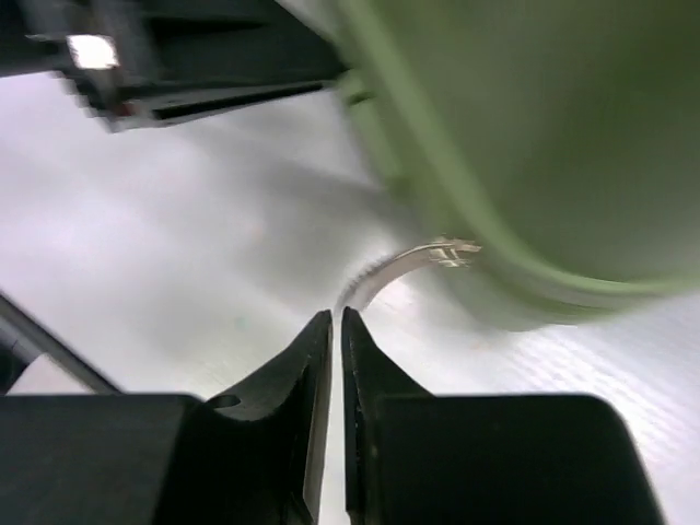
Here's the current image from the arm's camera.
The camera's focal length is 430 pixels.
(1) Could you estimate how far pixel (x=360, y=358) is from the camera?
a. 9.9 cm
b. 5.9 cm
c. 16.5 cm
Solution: a.
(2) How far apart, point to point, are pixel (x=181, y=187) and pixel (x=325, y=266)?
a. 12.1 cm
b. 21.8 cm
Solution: a.
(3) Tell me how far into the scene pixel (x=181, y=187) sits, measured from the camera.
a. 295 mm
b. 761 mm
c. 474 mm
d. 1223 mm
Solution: a.
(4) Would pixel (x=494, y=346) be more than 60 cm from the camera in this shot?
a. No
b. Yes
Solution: a.
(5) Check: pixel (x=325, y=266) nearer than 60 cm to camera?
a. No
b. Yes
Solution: b.
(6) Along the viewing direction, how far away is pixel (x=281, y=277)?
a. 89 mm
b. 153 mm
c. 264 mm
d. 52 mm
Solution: c.
